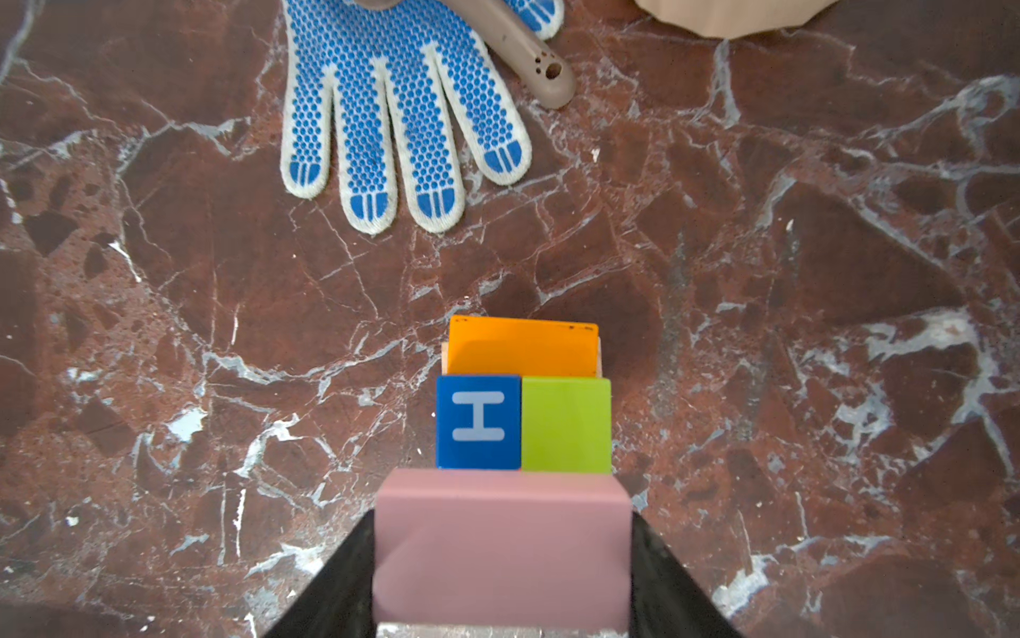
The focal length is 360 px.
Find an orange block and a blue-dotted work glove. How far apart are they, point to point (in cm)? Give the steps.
Orange block: at (494, 344), depth ≈ 14.1 cm
Blue-dotted work glove: at (373, 63), depth ≈ 18.9 cm
Offset in the image plane ≈ 15.0 cm
Depth offset = 18.9 - 14.1 = 4.8 cm
Straight-line distance = sqrt(offset in the image plane^2 + depth offset^2) = sqrt(15.0^2 + 4.8^2) = 15.7 cm
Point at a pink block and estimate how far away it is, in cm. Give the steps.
Pixel: (501, 548)
Edges: (376, 543), (629, 553)
Size in pixels = sqrt((629 - 376)^2 + (553 - 543)^2) = 253 px
Actual size ≈ 5.9 cm
Depth = focal length * actual size / size in pixels = 360 * 5.9 / 253 = 8.4 cm
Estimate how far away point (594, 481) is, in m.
0.09
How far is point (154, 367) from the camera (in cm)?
19.3
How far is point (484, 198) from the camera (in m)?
0.19
